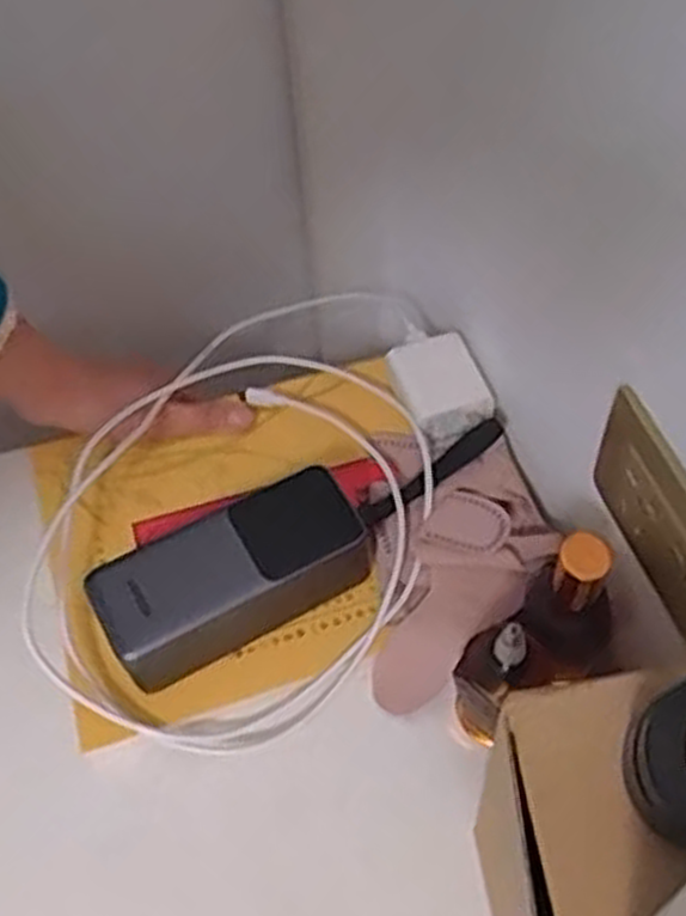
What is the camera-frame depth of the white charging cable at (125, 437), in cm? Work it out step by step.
Edge pixels: (232, 323), (229, 754)
True size across the view ≈ 23.9 cm
Size in pixels = √((232 - 229)² + (754 - 323)²) = 431 px
Focal length ≈ 950 px
Distance = focal length × true size / size in pixels = 950 × 23.9 / 431 = 52.7 cm
